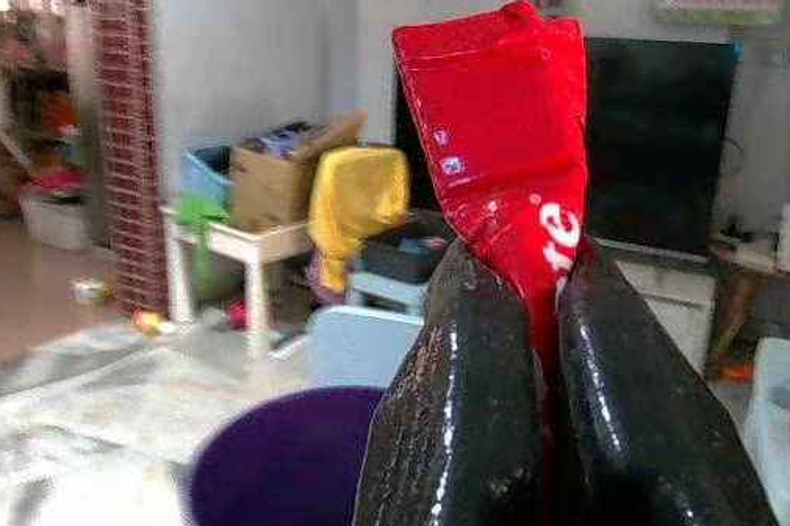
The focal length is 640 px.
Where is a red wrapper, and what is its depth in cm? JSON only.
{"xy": [507, 136], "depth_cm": 9.4}
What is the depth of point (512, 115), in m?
0.095
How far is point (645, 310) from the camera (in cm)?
7.5
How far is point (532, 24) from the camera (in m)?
0.105
